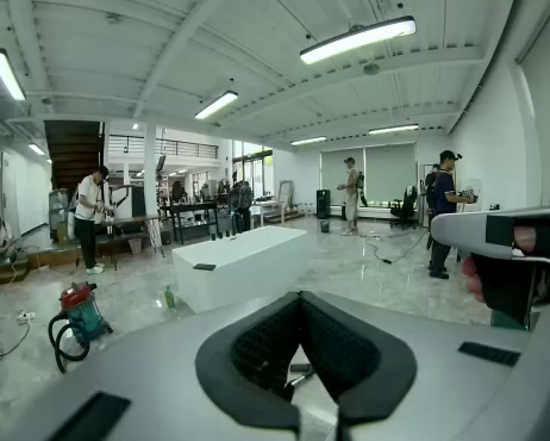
pixel column 208, row 254 vs pixel column 182, row 237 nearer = pixel column 208, row 254
camera range to pixel column 423, row 105 (metres) = 2.63
camera range to pixel column 263, row 234 (metres) = 2.35
deeper object, pixel column 394, row 274 vs pixel column 152, row 140 = pixel column 152, row 140
pixel column 241, row 95 distance from lens (metres) = 2.86
est. distance pixel column 208, row 254 to pixel column 394, row 274 (metres) = 2.24
